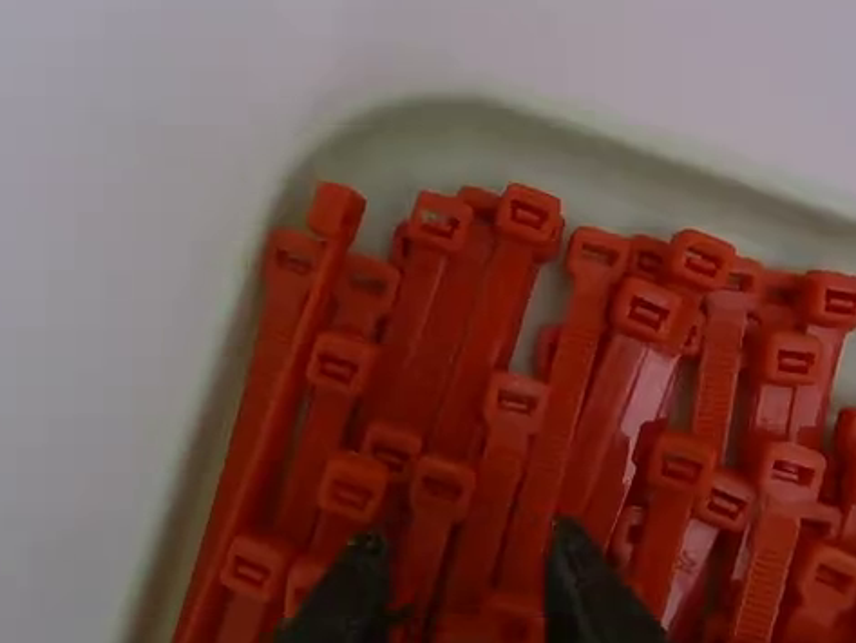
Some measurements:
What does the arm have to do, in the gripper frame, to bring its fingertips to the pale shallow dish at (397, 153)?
Left by 0.5 in, up by 1.8 in and forward by 1.7 in
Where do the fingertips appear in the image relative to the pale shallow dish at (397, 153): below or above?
Below
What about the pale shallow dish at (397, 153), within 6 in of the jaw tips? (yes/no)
Yes
